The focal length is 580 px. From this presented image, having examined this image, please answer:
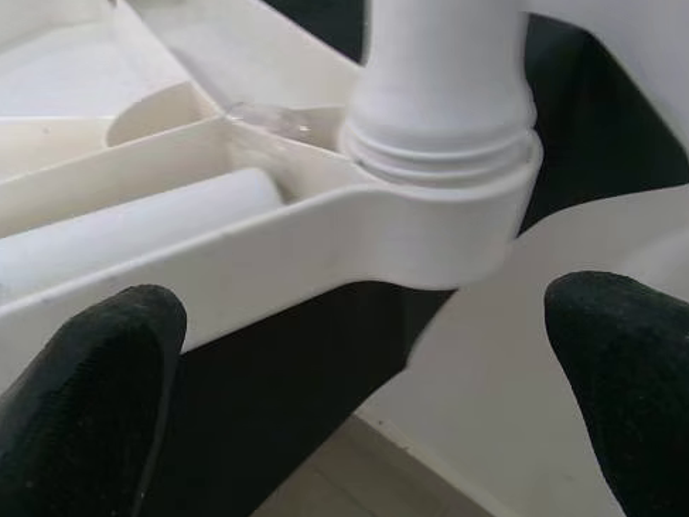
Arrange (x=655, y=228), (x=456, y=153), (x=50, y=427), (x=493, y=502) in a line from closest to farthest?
(x=50, y=427) → (x=456, y=153) → (x=655, y=228) → (x=493, y=502)

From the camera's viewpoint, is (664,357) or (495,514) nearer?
(664,357)

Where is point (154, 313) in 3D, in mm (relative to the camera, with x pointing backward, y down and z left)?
(-87, 8, 29)

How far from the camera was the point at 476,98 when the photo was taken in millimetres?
188

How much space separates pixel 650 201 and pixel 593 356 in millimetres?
343

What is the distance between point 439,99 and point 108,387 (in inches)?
5.73

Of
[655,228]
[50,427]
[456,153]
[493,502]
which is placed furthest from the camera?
[493,502]

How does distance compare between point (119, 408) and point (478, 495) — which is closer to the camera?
point (119, 408)

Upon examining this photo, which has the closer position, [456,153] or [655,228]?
[456,153]

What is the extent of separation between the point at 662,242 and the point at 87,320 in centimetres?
40.7

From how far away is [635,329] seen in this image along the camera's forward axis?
0.079 meters

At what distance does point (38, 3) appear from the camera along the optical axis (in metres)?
0.329

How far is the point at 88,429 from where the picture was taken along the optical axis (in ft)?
0.222

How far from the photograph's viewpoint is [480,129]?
0.191 meters

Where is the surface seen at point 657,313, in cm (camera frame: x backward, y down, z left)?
(-7.9, 0.7, -4.2)

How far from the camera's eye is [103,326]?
0.243ft

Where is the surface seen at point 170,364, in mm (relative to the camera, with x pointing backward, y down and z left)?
(-95, 17, 29)

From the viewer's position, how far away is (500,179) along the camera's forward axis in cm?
20.3

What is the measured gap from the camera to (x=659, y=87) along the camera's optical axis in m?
0.344

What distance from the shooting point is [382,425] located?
83.7cm

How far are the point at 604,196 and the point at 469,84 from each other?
23.3cm

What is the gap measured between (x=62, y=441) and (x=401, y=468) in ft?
2.997
